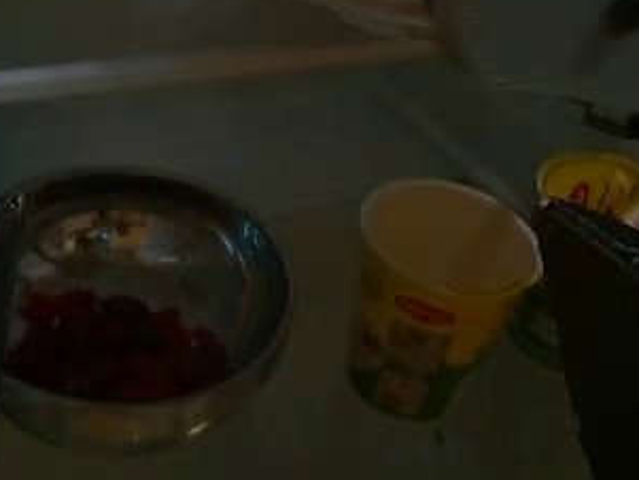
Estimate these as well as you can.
1. how wide would u say the yellow cup is
7.0 cm
2. Longest visible extent of the yellow cup?
11.8 cm
3. Quick one: depth of the yellow cup?
37.4 cm
